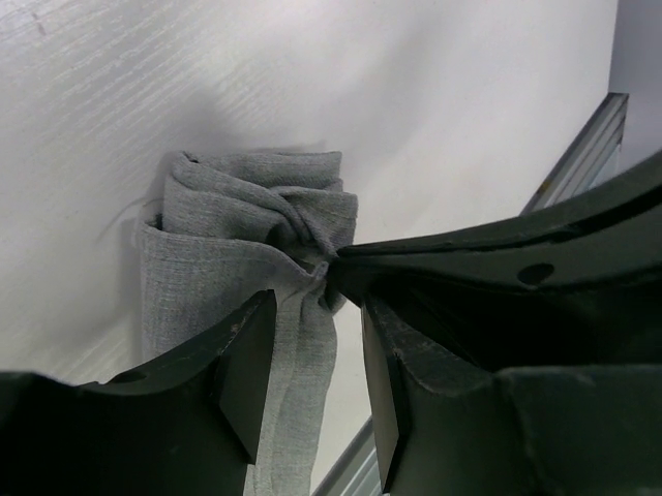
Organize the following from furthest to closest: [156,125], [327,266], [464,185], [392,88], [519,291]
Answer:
[464,185]
[392,88]
[327,266]
[156,125]
[519,291]

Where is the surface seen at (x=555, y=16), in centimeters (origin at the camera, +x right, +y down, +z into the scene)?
(17.2, -18.4, 31.0)

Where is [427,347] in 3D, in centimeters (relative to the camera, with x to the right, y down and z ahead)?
(2.1, 2.1, 8.9)

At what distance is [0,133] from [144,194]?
0.134 ft

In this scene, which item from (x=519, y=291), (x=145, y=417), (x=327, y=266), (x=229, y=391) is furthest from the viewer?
(x=327, y=266)

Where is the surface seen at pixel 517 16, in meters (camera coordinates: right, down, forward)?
(0.124, -0.161, 0.271)

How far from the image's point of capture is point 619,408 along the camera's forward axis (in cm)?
3.1

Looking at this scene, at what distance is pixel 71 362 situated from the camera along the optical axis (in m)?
0.138

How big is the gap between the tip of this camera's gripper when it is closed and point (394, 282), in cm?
2.9

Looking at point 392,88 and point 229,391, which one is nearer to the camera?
point 229,391

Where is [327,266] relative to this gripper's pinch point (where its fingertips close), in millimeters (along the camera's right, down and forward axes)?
(3, -11, 10)

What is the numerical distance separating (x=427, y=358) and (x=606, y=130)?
0.533 meters

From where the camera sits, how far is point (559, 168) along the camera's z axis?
1.378 ft

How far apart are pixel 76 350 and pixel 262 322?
0.072 m

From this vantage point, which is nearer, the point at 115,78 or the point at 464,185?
the point at 115,78

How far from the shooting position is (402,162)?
23.3 cm

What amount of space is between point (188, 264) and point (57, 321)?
0.046 meters

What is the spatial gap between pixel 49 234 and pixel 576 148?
486 mm

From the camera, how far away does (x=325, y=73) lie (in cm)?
17.5

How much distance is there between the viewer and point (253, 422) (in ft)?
0.352

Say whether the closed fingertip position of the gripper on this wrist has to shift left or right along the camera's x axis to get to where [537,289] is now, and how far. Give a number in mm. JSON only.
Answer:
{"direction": "right", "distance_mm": 56}

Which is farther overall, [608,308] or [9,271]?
[9,271]

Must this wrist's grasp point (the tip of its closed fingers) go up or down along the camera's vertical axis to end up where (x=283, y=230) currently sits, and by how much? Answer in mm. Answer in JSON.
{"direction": "up", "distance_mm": 25}

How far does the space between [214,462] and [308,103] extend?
0.145 meters

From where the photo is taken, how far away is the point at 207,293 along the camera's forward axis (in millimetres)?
145

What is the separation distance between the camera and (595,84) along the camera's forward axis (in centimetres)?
41.9

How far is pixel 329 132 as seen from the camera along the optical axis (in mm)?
188
